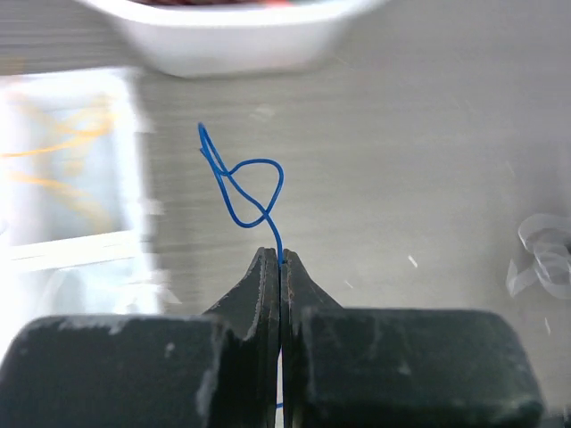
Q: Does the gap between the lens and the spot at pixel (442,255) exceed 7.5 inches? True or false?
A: True.
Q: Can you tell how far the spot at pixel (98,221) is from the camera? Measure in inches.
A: 14.2 inches.
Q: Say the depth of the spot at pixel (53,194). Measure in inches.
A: 13.9 inches.
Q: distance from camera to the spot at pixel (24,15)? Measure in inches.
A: 14.7 inches.
